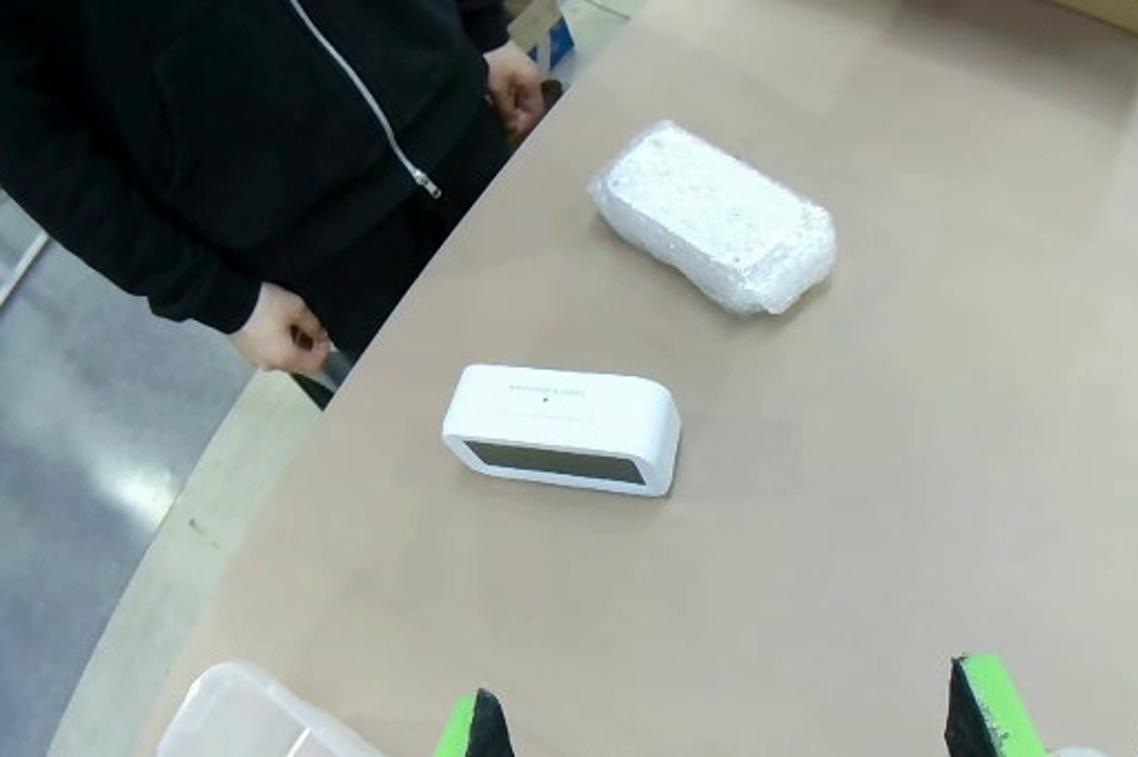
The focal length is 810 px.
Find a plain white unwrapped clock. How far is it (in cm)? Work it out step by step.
Position in the image: (560, 428)
Edge pixels: (446, 411), (678, 442)
Span in the image = √((678 - 446)² + (442 - 411)²) = 234 px
Real span ≈ 13.9 cm
Distance = focal length × real span / span in the image = 810 × 13.9 / 234 = 48.1 cm
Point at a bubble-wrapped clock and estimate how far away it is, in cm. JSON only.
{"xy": [718, 221], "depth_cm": 50.6}
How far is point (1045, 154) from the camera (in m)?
0.55
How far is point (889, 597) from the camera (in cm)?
45.6
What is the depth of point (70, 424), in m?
1.81
